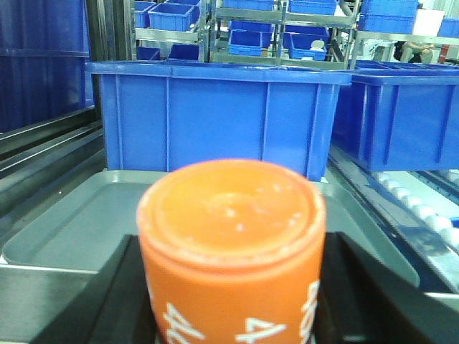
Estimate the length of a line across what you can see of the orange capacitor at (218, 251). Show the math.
Actual size ≈ 3.9 cm
Opposite edges: (141, 251), (323, 251)
Size in pixels = 323 - 141 = 182 px
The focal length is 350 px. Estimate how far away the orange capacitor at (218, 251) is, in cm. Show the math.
Distance = focal length × actual size / size in pixels = 350 × 3.9 / 182 = 7.5 cm
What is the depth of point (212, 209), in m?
0.08
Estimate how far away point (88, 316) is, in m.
0.07
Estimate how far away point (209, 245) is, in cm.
7.0
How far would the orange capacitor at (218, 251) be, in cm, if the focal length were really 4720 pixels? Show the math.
Distance = focal length × actual size / size in pixels = 4720 × 3.9 / 182 = 101.1 cm
